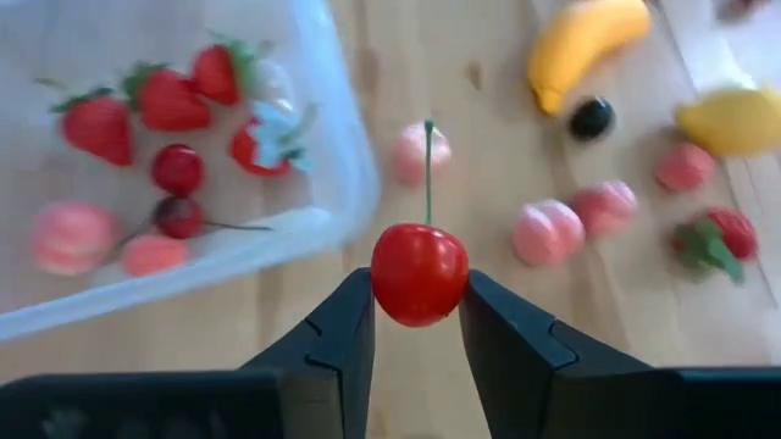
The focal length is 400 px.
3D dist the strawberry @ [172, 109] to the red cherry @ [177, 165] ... 30 mm
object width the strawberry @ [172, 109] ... 30 mm
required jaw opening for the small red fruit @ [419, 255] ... 24 mm
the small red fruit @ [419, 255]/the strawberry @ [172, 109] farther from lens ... the strawberry
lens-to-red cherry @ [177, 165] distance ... 195 mm
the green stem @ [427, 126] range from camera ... 208 mm
